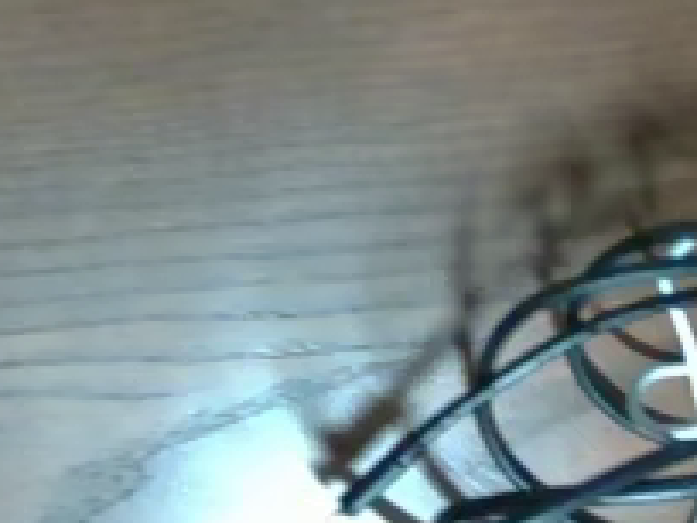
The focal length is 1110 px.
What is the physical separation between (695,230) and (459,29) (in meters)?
0.079

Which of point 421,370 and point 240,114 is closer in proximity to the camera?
point 240,114

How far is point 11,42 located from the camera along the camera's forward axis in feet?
0.840

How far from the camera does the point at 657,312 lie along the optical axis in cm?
29.9

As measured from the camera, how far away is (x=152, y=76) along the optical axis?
26.3 cm

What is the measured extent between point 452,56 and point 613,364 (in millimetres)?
95

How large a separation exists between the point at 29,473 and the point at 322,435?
7.4 centimetres

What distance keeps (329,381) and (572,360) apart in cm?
6.3

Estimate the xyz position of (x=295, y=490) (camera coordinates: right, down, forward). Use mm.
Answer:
(-14, 59, 294)

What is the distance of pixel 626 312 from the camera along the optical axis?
26.9cm

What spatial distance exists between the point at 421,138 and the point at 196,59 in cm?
5.9

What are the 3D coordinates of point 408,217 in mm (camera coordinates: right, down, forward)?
(15, -12, 282)

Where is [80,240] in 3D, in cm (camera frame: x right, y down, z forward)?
(-6.5, -0.5, 26.9)

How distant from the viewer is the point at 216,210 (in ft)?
0.896

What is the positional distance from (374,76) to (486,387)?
0.275 ft

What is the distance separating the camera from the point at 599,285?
28.8 cm

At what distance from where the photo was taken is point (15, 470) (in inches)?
11.02

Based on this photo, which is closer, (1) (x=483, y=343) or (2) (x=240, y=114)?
(2) (x=240, y=114)

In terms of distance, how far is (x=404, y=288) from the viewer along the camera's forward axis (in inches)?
11.25

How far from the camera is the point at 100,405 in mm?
280
